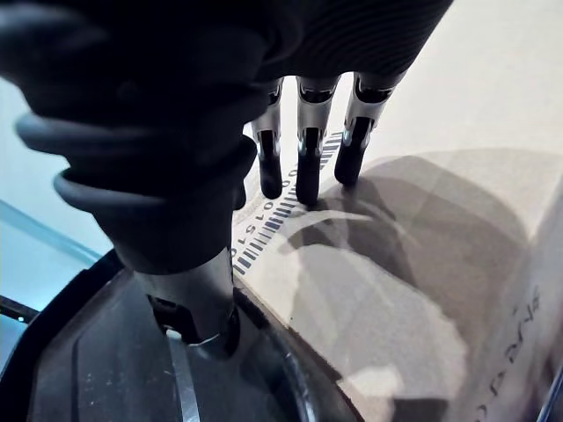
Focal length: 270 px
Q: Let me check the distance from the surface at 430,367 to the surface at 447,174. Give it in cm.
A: 7.6 centimeters
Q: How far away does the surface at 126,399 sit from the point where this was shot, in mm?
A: 94 millimeters
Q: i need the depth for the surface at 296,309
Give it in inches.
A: 4.4 inches
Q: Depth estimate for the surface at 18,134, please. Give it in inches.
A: 1.9 inches
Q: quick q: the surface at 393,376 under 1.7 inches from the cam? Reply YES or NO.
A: NO
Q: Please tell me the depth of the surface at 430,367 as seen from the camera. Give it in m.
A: 0.080 meters
